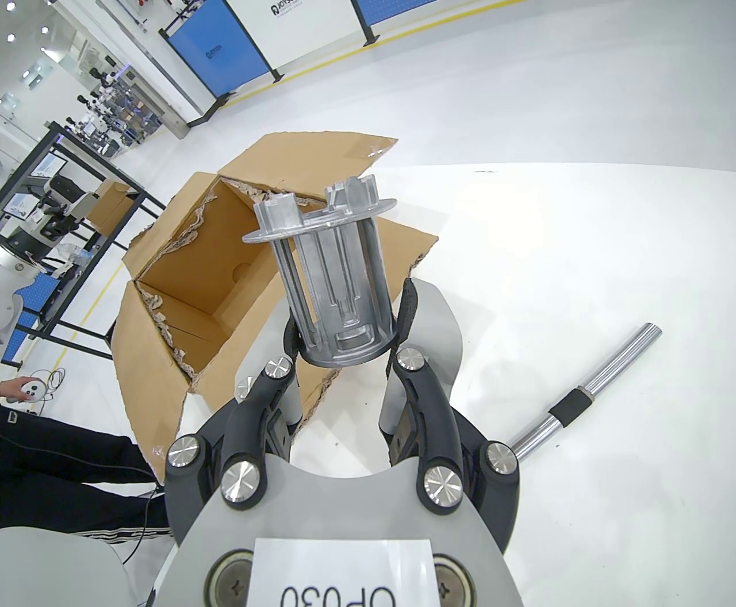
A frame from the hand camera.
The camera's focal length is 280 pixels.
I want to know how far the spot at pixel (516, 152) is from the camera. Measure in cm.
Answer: 117.1
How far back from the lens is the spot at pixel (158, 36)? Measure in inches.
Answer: 132.2
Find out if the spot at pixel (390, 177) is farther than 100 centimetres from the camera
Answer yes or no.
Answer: No
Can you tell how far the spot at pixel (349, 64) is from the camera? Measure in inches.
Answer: 96.4
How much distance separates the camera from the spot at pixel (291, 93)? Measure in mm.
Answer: 2809
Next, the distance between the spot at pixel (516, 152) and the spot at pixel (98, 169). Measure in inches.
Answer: 73.9
